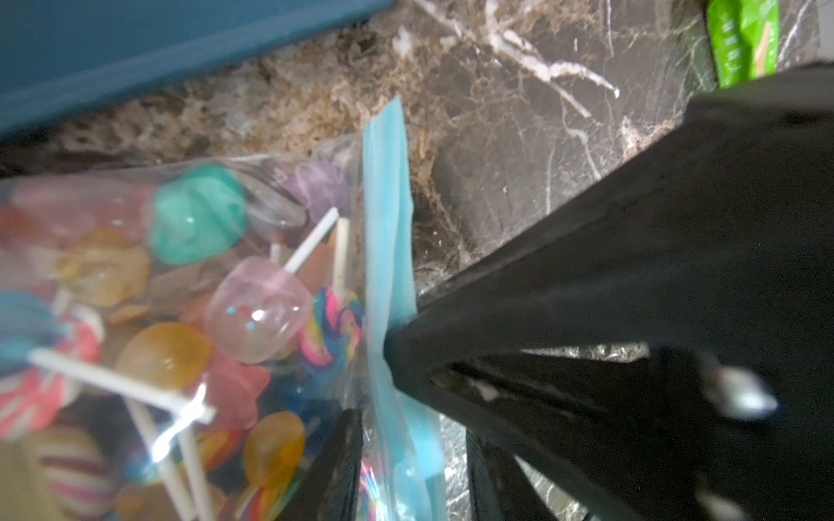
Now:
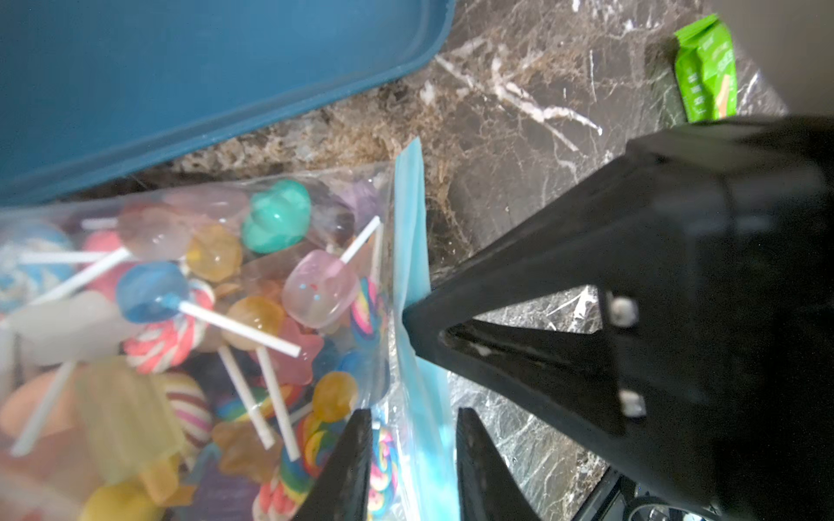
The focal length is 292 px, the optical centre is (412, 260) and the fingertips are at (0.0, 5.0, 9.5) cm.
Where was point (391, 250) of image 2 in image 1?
[361, 245]
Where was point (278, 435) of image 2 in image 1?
[195, 506]
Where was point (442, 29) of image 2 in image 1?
out of view
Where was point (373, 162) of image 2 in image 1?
[333, 133]
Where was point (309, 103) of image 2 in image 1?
[228, 49]
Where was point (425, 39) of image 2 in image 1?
out of view
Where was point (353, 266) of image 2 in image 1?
[302, 277]
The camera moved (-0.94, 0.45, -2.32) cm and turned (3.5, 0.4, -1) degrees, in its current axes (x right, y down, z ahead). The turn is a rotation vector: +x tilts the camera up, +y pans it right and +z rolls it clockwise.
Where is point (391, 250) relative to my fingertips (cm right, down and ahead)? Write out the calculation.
In image 1: (361, 245)
Lens distortion: small
Without the rotation = (361, 245) rotated by (-3.5, -0.4, 1) degrees = (359, 262)
Shift in x = 359 − 391 = -32 px
Pixels from centre = 359 − 412 = -53 px
Depth = (focal length × move right − pixels from centre × move ahead) ÷ shift = (292 × (-0.94) − (-53) × (-2.32)) ÷ (-32) = (-274.48 − 122.96) ÷ (-32) = -397.44 ÷ (-32) = 12.4 cm
Right of the camera = (x − centre x) × depth ÷ focal length = (391 − 412) × 12.4 ÷ 292 = -0.9 cm
Down from the camera = (y − centre y) × depth ÷ focal length = (250 − 260) × 12.4 ÷ 292 = -0.4 cm
Offset = (right, down, depth) − fingertips = (-0.9, -0.4, 12.4) − (0.0, 5.0, 9.5) = (-0.9, -5.4, 2.9) cm
If I closed now, would that point be between the fingertips? no
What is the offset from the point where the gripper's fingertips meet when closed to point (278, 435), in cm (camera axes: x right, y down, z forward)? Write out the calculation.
In image 1: (195, 506)
Lens distortion: small
Without the rotation = (195, 506) rotated by (-3.5, -0.4, 1) degrees = (175, 536)
Shift in x = 175 − 278 = -103 px
Pixels from centre = 175 − 412 = -237 px
Depth = (focal length × move right − pixels from centre × move ahead) ÷ shift = (292 × (-0.94) − (-237) × (-2.32)) ÷ (-103) = (-274.48 − 549.84) ÷ (-103) = -824.32 ÷ (-103) = 8.0 cm
Right of the camera ≈ -3.7 cm
Down from the camera ≈ 4.5 cm
Offset = (right, down, depth) − fingertips = (-3.7, 4.5, 8.0) − (0.0, 5.0, 9.5) = (-3.7, -0.5, -1.5) cm
If I closed now, would that point be between the fingertips? maybe
